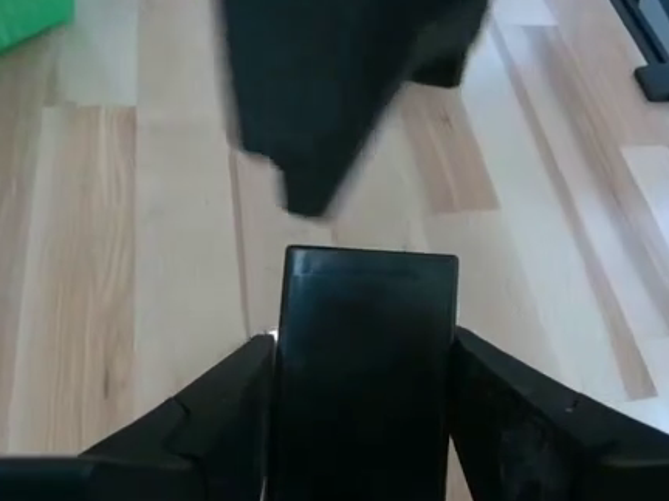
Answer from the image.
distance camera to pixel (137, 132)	24.3 centimetres.
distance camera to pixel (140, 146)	23.9 centimetres.
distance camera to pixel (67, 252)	20.7 centimetres.
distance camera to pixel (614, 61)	33.2 centimetres.
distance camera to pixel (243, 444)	7.5 centimetres.
